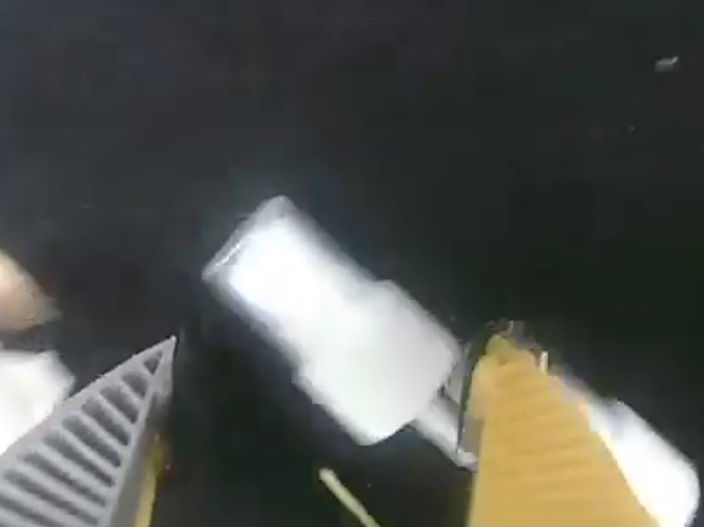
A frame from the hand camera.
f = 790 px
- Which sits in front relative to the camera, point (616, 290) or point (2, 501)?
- Weighing point (616, 290) against point (2, 501) for camera distance, the nearer is point (2, 501).
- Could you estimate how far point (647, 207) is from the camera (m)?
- As far as I can tell, point (647, 207) is 0.137m from the camera.
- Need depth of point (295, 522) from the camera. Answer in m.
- Looking through the camera, point (295, 522) is about 0.197m away.
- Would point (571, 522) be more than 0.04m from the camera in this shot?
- yes
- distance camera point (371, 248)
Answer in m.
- In camera coordinates, point (371, 248) has a depth of 0.149m.
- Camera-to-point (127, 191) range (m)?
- From where the picture was taken, point (127, 191) is about 0.151m away.
